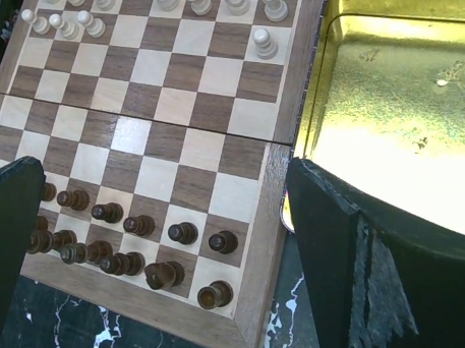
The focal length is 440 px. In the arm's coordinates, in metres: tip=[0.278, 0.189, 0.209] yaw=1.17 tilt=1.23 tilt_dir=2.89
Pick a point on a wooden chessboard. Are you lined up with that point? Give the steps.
Wooden chessboard: pixel (150, 110)
Where the gripper would land if it went straight down: (266, 214)
Error right in the image ≈ -0.086 m
Error up in the image ≈ 0.085 m
Image right, in the arm's axes = (cos(yaw), sin(yaw)) = (cos(1.17), sin(1.17)) = (0.390, 0.921)
Image up, in the arm's axes = (-sin(yaw), cos(yaw)) = (-0.921, 0.390)
Move = error right × image right + error up × image up = -0.086 × (0.390, 0.921) + 0.085 × (-0.921, 0.390) = (-0.112, -0.046) m
Target = tip + move = (0.278, 0.189) + (-0.112, -0.046) = (0.166, 0.143) m
Length of the move = √((-0.112)² + (-0.046)²) = 0.121 m
Lined up (within 0.02 m)? 0.121 ≥ 0.02, so no
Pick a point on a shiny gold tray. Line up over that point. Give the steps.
Shiny gold tray: pixel (458, 120)
Where the gripper would land if it went straight down: (266, 214)
Error right in the image ≈ 0.128 m
Error up in the image ≈ 0.057 m
Image right, in the arm's axes = (cos(yaw), sin(yaw)) = (cos(1.17), sin(1.17)) = (0.390, 0.921)
Image up, in the arm's axes = (-sin(yaw), cos(yaw)) = (-0.921, 0.390)
Move = error right × image right + error up × image up = 0.128 × (0.390, 0.921) + 0.057 × (-0.921, 0.390) = (-0.003, 0.140) m
Target = tip + move = (0.278, 0.189) + (-0.003, 0.140) = (0.275, 0.329) m
Length of the move = √((-0.003)² + 0.140²) = 0.140 m
Lined up before moving (within 0.02 m)? 0.140 ≥ 0.02, so no
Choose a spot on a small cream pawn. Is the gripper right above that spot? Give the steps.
Small cream pawn: pixel (96, 26)
Where the gripper would land if it went straight down: (266, 214)
Error right in the image ≈ -0.134 m
Error up in the image ≈ 0.166 m
Image right, in the arm's axes = (cos(yaw), sin(yaw)) = (cos(1.17), sin(1.17)) = (0.390, 0.921)
Image up, in the arm's axes = (-sin(yaw), cos(yaw)) = (-0.921, 0.390)
Move = error right × image right + error up × image up = -0.134 × (0.390, 0.921) + 0.166 × (-0.921, 0.390) = (-0.205, -0.059) m
Target = tip + move = (0.278, 0.189) + (-0.205, -0.059) = (0.073, 0.130) m
Length of the move = √((-0.205)² + (-0.059)²) = 0.213 m
Lined up (within 0.02 m)? 0.213 ≥ 0.02, so no
